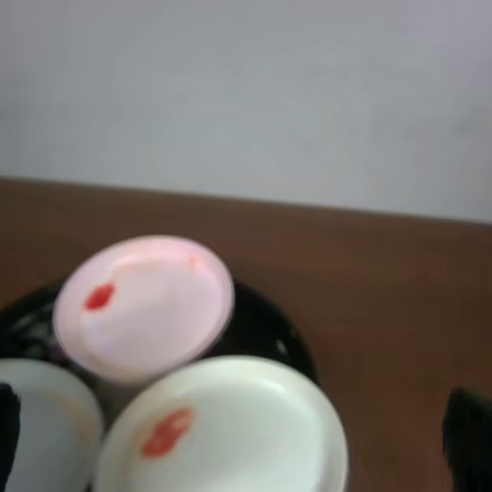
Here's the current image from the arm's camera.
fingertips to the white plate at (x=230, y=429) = 29.8 centimeters
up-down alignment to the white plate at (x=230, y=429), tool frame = 22.2 centimeters down
